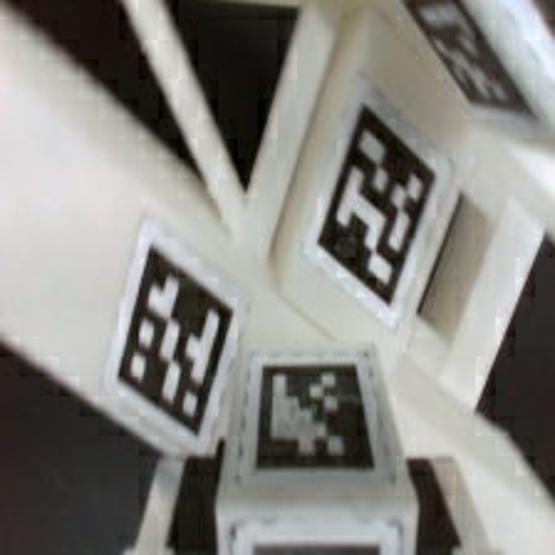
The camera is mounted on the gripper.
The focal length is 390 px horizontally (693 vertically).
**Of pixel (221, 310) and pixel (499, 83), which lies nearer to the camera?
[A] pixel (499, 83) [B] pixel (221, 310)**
A

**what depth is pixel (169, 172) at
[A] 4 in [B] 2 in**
A

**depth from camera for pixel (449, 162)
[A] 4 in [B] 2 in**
A

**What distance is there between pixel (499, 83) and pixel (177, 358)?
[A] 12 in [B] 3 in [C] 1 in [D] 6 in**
B

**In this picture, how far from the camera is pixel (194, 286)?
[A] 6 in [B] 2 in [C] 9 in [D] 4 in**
D

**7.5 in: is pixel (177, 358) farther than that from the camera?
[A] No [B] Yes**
A

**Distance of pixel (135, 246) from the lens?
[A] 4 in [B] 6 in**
A

